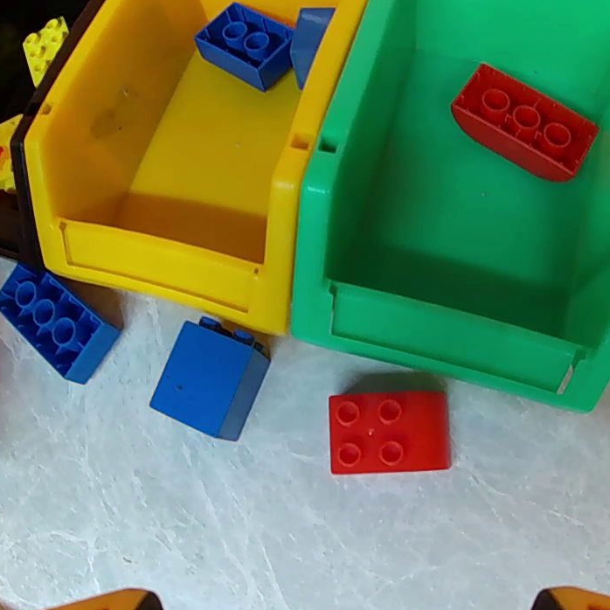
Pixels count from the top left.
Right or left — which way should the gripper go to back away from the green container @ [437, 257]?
left

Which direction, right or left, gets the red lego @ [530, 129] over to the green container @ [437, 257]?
left

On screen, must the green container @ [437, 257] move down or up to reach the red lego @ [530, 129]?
up

